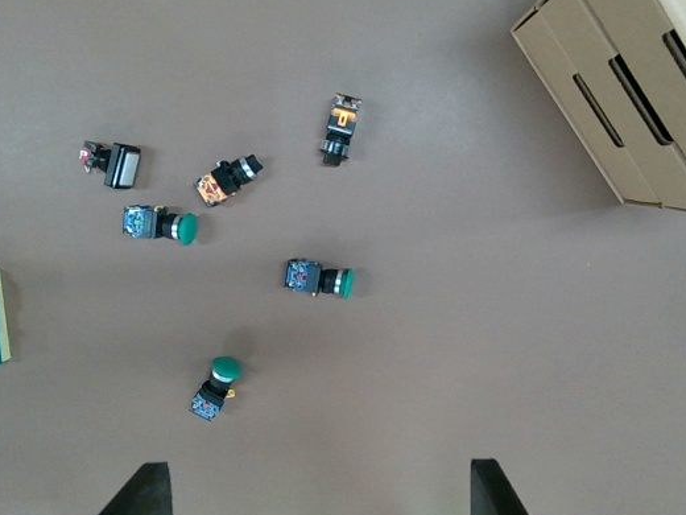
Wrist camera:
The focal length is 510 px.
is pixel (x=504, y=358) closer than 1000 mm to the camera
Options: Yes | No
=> Yes
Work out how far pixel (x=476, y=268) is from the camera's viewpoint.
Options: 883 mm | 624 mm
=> 624 mm
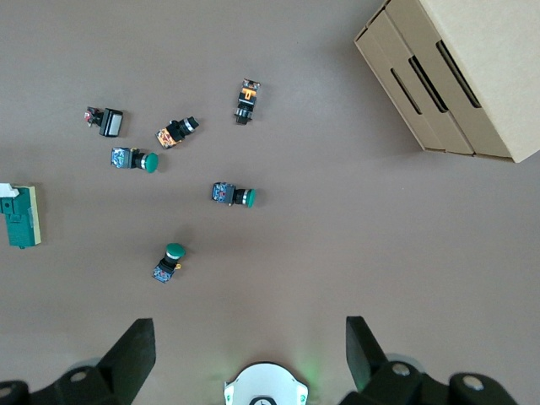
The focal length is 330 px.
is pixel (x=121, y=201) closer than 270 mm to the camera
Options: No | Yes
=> No
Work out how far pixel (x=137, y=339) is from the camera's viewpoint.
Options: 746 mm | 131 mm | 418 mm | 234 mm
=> 131 mm
